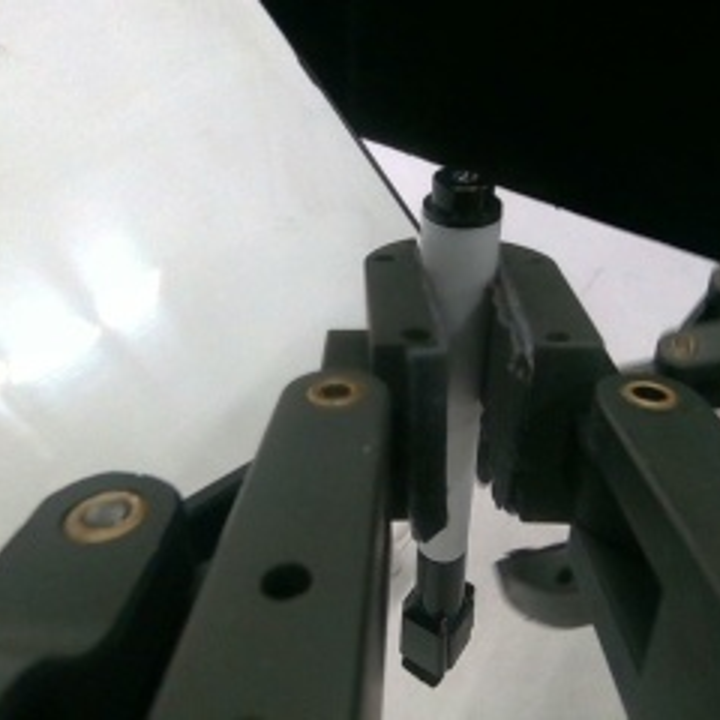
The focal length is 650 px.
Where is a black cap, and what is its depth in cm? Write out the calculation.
Position in the image: (460, 202)
Opposite edges: (427, 198), (496, 198)
Span in pixels = 496 - 427 = 69 px
Real span ≈ 1.1 cm
Depth = focal length * real span / span in pixels = 650 * 1.1 / 69 = 10.4 cm
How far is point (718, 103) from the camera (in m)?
0.822
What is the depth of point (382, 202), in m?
0.275
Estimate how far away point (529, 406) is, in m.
0.090
